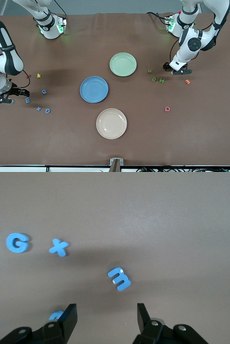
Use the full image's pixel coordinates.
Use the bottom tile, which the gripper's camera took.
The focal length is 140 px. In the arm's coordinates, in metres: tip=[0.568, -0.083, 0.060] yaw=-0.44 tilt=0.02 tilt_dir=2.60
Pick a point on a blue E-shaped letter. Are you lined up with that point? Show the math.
Blue E-shaped letter: at (119, 278)
Going straight down, the gripper lands at: (110, 289)
Gap right in the picture ~ 0.016 m
Gap up in the picture ~ 0.020 m
Picture right, in the arm's axes = (cos(yaw), sin(yaw)) = (cos(-0.44), sin(-0.44)) = (0.905, -0.426)
Picture up, in the arm's axes = (-sin(yaw), cos(yaw)) = (0.426, 0.905)
Move = gap right * picture right + gap up * picture up = 0.016 * (0.905, -0.426) + 0.020 * (0.426, 0.905) = (0.023, 0.011) m
Goal = tip + move = (0.568, -0.083) + (0.023, 0.011) = (0.591, -0.072) m
Distance to move = sqrt(0.023**2 + 0.011**2) = 0.025 m
Lined up (within 0.02 m)? 0.025 >= 0.02, so no
